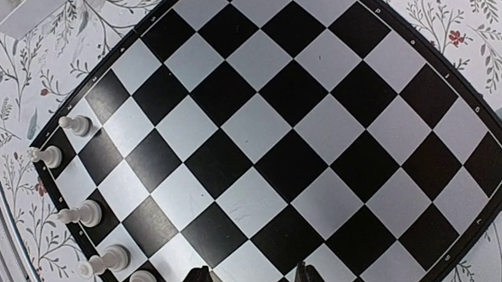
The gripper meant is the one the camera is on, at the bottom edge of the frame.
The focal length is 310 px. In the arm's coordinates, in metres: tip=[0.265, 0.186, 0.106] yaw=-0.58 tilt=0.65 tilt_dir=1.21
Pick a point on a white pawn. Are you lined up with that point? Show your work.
White pawn: at (88, 213)
Where the gripper would land, going straight down: (273, 237)
Error right in the picture ≈ -0.124 m
Error up in the picture ≈ 0.011 m
Picture right, in the arm's axes = (cos(yaw), sin(yaw)) = (cos(-0.58), sin(-0.58)) = (0.836, -0.548)
Picture up, in the arm's axes = (-sin(yaw), cos(yaw)) = (0.548, 0.836)
Move = error right · picture right + error up · picture up = -0.124 · (0.836, -0.548) + 0.011 · (0.548, 0.836) = (-0.098, 0.077) m
Goal = tip + move = (0.265, 0.186) + (-0.098, 0.077) = (0.167, 0.263) m
Length of the move = √((-0.098)² + 0.077²) = 0.125 m
Lined up (within 0.02 m)? 0.125 ≥ 0.02, so no
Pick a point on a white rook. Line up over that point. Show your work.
White rook: at (114, 259)
Where the gripper would land, going straight down: (273, 237)
Error right in the picture ≈ -0.103 m
Error up in the picture ≈ -0.020 m
Picture right, in the arm's axes = (cos(yaw), sin(yaw)) = (cos(-0.58), sin(-0.58)) = (0.836, -0.548)
Picture up, in the arm's axes = (-sin(yaw), cos(yaw)) = (0.548, 0.836)
Move = error right · picture right + error up · picture up = -0.103 · (0.836, -0.548) + (-0.020) · (0.548, 0.836) = (-0.097, 0.040) m
Goal = tip + move = (0.265, 0.186) + (-0.097, 0.040) = (0.168, 0.226) m
Length of the move = √((-0.097)² + 0.040²) = 0.105 m
Already lined up (within 0.02 m)? 0.105 ≥ 0.02, so no
